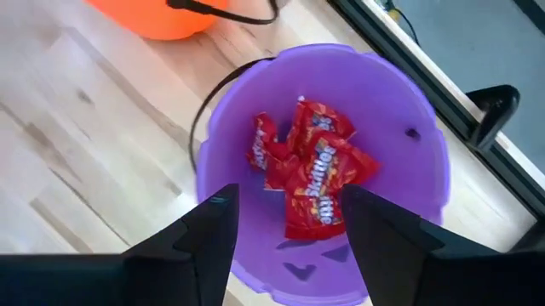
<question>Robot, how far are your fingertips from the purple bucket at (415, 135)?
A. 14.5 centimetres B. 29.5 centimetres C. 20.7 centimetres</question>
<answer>A</answer>
